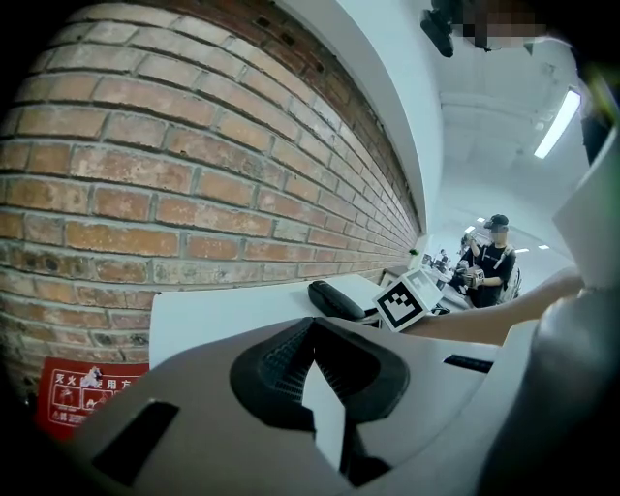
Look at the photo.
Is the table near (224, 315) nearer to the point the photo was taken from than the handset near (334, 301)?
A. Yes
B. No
A
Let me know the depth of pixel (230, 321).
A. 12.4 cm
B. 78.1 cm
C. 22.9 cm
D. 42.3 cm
C
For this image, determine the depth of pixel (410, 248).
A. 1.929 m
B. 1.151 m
A
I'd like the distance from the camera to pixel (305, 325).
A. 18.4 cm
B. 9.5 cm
B
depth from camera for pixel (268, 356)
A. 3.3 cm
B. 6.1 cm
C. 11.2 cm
B
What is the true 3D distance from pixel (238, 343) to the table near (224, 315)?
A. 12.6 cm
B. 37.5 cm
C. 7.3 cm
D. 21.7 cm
D
